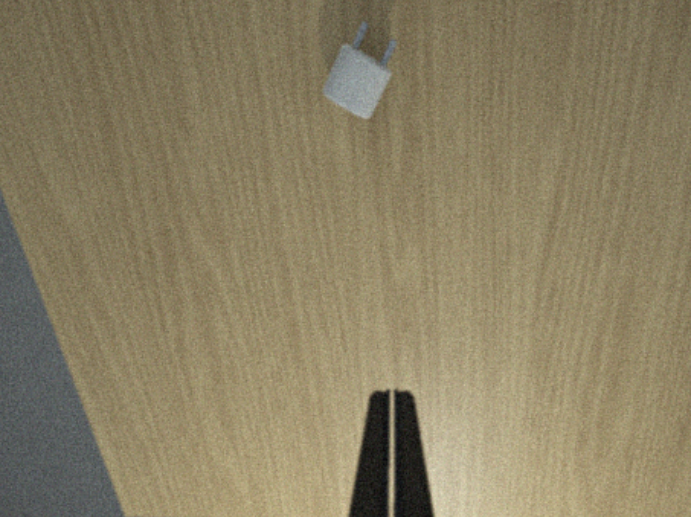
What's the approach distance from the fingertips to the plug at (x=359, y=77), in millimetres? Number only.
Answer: 226
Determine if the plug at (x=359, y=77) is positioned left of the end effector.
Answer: Yep.
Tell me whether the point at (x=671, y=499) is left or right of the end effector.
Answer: right
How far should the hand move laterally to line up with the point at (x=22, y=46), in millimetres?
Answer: 239 to the left
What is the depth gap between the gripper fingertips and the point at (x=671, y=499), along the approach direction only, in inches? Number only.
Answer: 6.2
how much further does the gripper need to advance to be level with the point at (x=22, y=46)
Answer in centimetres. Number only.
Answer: 27.4
